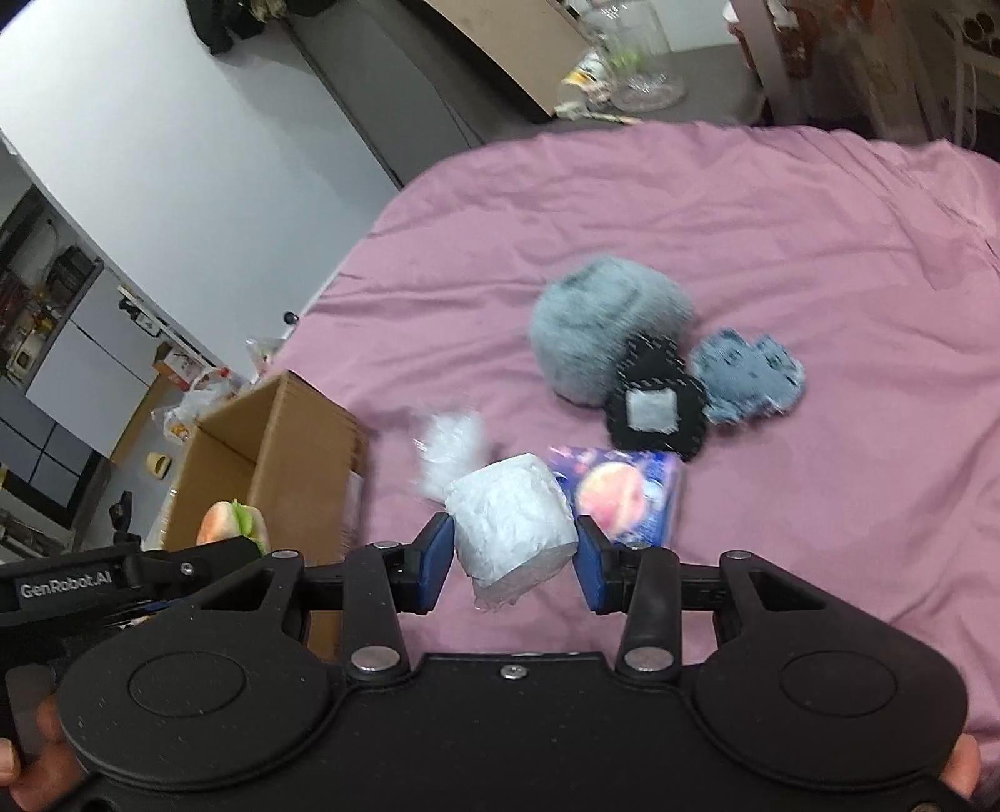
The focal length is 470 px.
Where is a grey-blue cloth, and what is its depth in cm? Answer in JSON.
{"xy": [758, 379], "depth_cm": 22.9}
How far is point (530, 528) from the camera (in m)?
0.127
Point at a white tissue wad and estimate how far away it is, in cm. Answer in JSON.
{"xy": [515, 531], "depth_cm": 12.8}
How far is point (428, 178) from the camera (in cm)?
63.2
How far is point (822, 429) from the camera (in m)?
0.216
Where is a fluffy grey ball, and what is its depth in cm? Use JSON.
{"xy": [585, 316], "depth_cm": 24.6}
